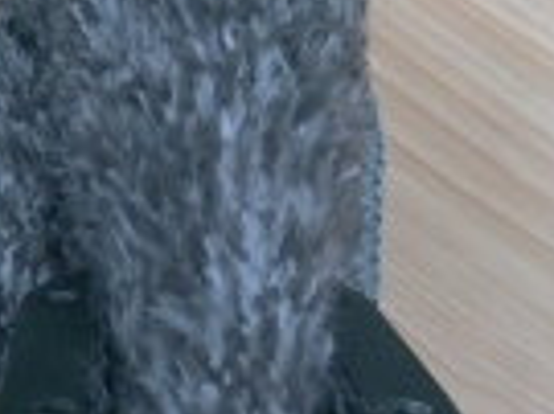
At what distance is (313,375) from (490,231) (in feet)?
0.584

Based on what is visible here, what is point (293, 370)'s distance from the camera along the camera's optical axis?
0.083m

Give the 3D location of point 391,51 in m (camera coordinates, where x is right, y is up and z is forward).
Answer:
(0.032, 0.045, 0.276)

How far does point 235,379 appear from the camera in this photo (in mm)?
81

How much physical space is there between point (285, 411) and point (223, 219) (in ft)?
0.065

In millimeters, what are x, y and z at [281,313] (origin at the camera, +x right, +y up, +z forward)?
(0, -10, 85)

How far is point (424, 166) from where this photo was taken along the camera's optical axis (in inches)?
10.25

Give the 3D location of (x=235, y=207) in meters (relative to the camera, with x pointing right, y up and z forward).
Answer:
(-0.004, 0.000, 0.089)

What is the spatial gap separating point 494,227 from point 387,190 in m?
0.030

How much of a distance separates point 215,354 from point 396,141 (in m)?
0.187

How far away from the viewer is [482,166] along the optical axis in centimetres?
26.2

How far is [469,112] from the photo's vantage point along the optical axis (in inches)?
10.61

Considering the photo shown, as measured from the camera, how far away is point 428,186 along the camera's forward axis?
0.258m

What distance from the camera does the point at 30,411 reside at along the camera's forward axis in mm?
72

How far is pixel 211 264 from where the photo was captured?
86 millimetres

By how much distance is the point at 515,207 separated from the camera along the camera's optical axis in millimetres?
258
